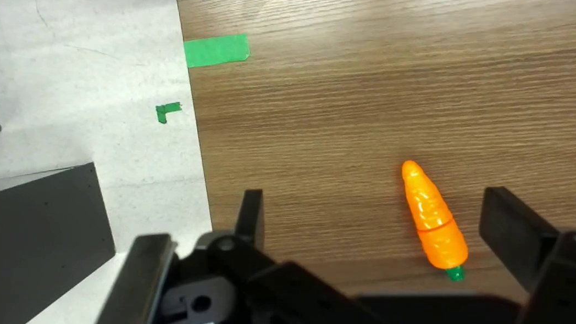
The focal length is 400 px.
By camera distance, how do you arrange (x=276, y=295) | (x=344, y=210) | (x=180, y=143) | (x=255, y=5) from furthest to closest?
1. (x=180, y=143)
2. (x=344, y=210)
3. (x=255, y=5)
4. (x=276, y=295)

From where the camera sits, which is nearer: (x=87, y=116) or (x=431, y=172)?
(x=431, y=172)

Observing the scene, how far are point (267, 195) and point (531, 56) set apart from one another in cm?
25.9

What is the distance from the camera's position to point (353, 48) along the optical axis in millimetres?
348

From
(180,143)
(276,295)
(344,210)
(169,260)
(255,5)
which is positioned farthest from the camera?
(180,143)

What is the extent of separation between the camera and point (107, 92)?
44.25 inches

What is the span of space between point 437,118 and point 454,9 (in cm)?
9.2

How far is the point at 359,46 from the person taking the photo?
0.347 m

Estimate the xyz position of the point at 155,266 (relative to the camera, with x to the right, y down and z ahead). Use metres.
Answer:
(-0.033, 0.026, 0.103)

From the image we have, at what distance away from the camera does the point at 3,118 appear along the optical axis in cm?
118.4

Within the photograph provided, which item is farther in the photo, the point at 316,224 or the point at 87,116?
the point at 87,116

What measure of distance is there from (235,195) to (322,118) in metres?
0.112

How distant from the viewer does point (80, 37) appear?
1106 millimetres

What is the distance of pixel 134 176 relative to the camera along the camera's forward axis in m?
1.159

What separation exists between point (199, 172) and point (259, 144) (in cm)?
77.8

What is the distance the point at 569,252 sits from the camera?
108 millimetres

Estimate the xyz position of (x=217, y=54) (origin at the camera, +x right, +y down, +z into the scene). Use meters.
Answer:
(-0.063, -0.097, 0.365)

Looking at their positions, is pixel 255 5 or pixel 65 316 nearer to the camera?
pixel 255 5

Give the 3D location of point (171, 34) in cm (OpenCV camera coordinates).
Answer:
(-30.6, -33.5, 106.6)

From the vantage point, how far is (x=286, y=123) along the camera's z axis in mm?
372

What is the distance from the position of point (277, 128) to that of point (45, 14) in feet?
3.426

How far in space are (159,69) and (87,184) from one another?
383 mm

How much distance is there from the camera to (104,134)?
114.9cm
